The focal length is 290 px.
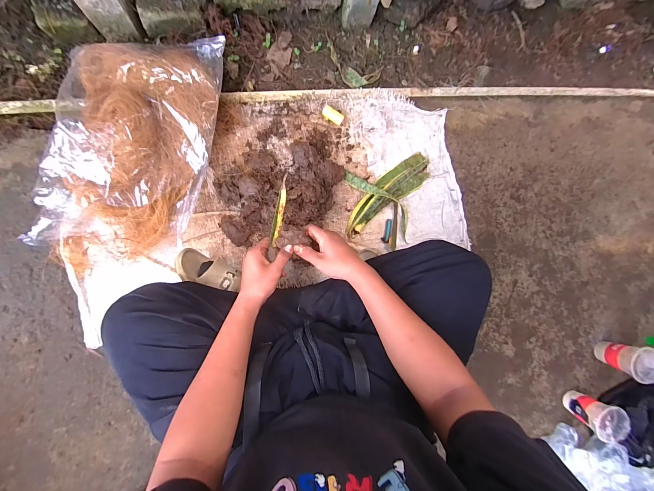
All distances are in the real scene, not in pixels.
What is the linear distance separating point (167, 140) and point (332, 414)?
0.591 m

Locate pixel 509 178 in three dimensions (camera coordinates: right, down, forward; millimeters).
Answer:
(512, -188, 805)

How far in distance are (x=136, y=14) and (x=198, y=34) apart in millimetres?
122

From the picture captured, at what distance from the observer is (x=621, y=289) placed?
2.922ft

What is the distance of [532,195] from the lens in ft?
2.680

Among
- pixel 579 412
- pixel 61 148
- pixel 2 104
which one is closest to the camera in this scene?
pixel 61 148

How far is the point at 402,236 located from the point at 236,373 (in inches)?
19.96

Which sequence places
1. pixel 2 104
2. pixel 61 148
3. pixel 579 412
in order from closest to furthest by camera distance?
pixel 61 148
pixel 2 104
pixel 579 412

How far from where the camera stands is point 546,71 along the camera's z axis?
812 mm

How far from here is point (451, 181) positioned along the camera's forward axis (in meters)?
0.773

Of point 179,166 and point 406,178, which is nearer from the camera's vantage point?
point 179,166

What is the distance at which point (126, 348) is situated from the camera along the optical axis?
1.396 ft

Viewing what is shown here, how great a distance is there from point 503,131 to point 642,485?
3.442 feet

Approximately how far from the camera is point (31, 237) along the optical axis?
1.621ft

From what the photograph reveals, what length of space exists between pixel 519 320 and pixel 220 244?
0.836 meters

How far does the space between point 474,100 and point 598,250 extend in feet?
1.888

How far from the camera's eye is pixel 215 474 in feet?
1.159

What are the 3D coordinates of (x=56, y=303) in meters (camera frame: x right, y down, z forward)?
(-0.582, 0.125, 0.618)

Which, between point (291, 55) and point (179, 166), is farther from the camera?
point (291, 55)

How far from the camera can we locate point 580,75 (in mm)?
831

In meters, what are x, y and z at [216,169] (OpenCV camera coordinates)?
(-0.259, -0.178, 0.675)

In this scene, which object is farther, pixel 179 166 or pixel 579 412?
pixel 579 412

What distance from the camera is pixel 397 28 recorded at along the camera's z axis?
0.749 m
